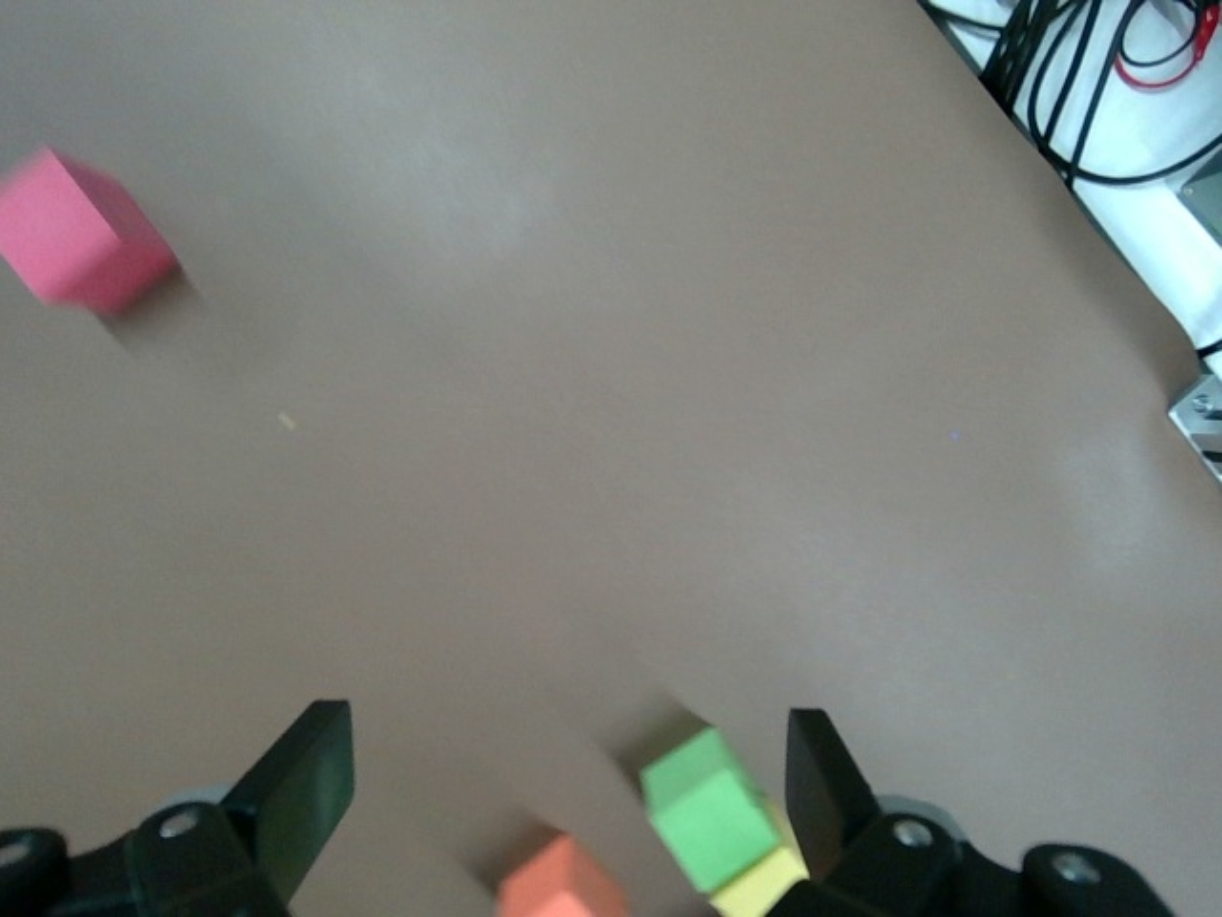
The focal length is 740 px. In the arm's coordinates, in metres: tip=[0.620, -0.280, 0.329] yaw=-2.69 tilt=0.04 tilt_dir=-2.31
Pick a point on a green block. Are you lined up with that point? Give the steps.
Green block: at (707, 807)
Going straight down, the gripper lands at: (582, 524)
Error right in the image ≈ 0.074 m
Error up in the image ≈ -0.169 m
Image right, in the arm's axes = (cos(yaw), sin(yaw)) = (cos(-2.69), sin(-2.69)) = (-0.900, -0.436)
Image up, in the arm's axes = (-sin(yaw), cos(yaw)) = (0.436, -0.900)
Move = error right * image right + error up * image up = 0.074 * (-0.900, -0.436) + (-0.169) * (0.436, -0.900) = (-0.140, 0.120) m
Goal = tip + move = (0.620, -0.280) + (-0.140, 0.120) = (0.480, -0.160) m
Length of the move = sqrt((-0.140)^2 + 0.120^2) = 0.184 m
Lined up (within 0.02 m)? 0.184 >= 0.02, so no
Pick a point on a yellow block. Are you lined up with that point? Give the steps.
Yellow block: at (760, 887)
Going straight down, the gripper lands at: (582, 524)
Error right in the image ≈ 0.107 m
Error up in the image ≈ -0.223 m
Image right, in the arm's axes = (cos(yaw), sin(yaw)) = (cos(-2.69), sin(-2.69)) = (-0.900, -0.436)
Image up, in the arm's axes = (-sin(yaw), cos(yaw)) = (0.436, -0.900)
Move = error right * image right + error up * image up = 0.107 * (-0.900, -0.436) + (-0.223) * (0.436, -0.900) = (-0.194, 0.154) m
Goal = tip + move = (0.620, -0.280) + (-0.194, 0.154) = (0.426, -0.126) m
Length of the move = sqrt((-0.194)^2 + 0.154^2) = 0.248 m
Lined up (within 0.02 m)? 0.248 >= 0.02, so no
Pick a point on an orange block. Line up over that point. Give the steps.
Orange block: at (562, 883)
Going straight down, the gripper lands at: (582, 524)
Error right in the image ≈ -0.017 m
Error up in the image ≈ -0.223 m
Image right, in the arm's axes = (cos(yaw), sin(yaw)) = (cos(-2.69), sin(-2.69)) = (-0.900, -0.436)
Image up, in the arm's axes = (-sin(yaw), cos(yaw)) = (0.436, -0.900)
Move = error right * image right + error up * image up = -0.017 * (-0.900, -0.436) + (-0.223) * (0.436, -0.900) = (-0.082, 0.208) m
Goal = tip + move = (0.620, -0.280) + (-0.082, 0.208) = (0.538, -0.072) m
Length of the move = sqrt((-0.082)^2 + 0.208^2) = 0.224 m
Already lined up (within 0.02 m)? 0.224 >= 0.02, so no
